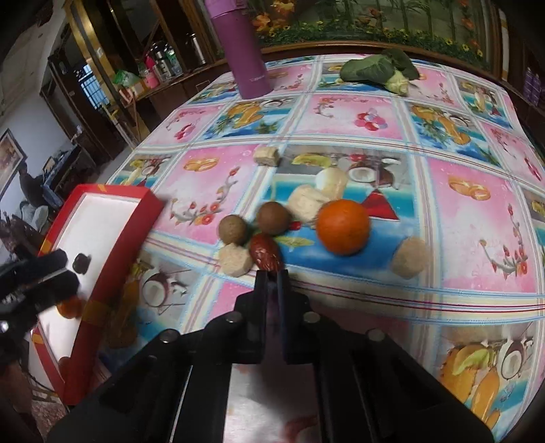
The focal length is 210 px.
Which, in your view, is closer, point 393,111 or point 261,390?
point 261,390

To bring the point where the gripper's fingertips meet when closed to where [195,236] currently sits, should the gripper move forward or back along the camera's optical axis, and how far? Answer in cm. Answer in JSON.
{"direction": "forward", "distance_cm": 4.2}

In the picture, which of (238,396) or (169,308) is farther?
(169,308)

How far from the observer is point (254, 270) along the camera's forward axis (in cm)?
13.8

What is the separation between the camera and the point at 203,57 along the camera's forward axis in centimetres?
110.1

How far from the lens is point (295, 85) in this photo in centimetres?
32.8

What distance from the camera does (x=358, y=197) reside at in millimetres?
150

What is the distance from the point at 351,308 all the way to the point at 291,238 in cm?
6.3

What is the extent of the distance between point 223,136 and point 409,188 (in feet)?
0.757

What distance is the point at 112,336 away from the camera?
0.424 ft

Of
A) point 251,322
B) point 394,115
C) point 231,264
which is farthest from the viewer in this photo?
point 394,115

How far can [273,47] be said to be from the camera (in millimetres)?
884

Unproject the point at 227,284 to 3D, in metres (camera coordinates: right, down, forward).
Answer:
(-0.029, 0.041, 0.138)

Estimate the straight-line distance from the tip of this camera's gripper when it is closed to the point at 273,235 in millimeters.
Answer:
36

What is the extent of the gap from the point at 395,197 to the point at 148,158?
0.352 meters

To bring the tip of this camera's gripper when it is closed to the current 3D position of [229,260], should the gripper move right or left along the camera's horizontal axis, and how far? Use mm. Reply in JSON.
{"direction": "left", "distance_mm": 27}

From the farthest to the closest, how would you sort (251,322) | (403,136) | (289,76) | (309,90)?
(289,76) → (309,90) → (403,136) → (251,322)

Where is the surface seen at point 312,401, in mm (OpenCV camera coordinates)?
(23, 96, 81)

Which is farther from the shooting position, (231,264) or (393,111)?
(393,111)

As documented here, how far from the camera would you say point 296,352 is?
0.214ft

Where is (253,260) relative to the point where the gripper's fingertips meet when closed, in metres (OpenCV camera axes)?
(-0.012, -0.014, 0.004)

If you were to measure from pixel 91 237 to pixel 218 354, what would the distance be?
274mm

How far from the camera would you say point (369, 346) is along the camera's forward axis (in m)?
0.061

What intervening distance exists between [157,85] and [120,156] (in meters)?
2.079

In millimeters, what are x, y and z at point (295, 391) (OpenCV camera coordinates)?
(14, 92, 87)

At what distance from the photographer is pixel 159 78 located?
1224mm

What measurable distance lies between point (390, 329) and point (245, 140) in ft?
0.776
